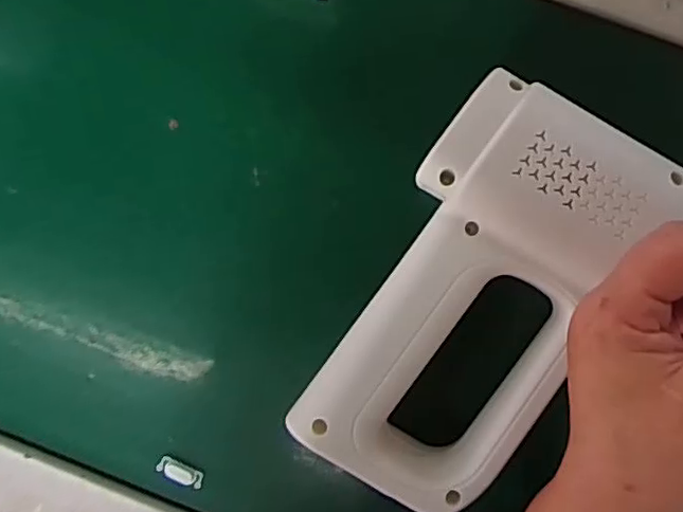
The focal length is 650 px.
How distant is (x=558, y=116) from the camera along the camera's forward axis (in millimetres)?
256

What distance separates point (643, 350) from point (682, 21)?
0.603ft

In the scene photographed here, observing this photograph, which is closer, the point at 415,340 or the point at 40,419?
the point at 415,340

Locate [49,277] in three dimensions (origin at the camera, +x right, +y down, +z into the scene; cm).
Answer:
(-15.1, 1.1, 35.5)

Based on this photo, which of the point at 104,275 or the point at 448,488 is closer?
the point at 448,488

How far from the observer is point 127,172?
0.388 m

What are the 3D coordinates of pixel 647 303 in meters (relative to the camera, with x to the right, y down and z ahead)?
(0.103, 0.016, 0.208)

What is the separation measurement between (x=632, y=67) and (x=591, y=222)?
0.118 m

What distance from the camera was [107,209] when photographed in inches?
14.86

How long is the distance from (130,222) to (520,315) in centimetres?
22.1

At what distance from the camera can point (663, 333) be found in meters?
0.210

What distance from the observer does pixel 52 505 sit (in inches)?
13.90

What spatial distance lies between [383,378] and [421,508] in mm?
55

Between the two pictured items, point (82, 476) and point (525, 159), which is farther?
point (82, 476)

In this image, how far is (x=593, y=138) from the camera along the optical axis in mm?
252

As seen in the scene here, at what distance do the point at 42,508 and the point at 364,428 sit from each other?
19.2 centimetres

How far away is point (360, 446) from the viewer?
0.883 ft

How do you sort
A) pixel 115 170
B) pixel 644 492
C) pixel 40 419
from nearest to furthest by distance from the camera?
pixel 644 492
pixel 40 419
pixel 115 170

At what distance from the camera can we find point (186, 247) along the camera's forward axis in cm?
38.2

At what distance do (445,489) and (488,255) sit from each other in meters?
0.099

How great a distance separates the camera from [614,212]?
250 mm

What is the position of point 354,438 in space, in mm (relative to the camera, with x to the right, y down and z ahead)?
(6, 75, 268)

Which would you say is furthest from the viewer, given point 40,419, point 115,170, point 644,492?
point 115,170
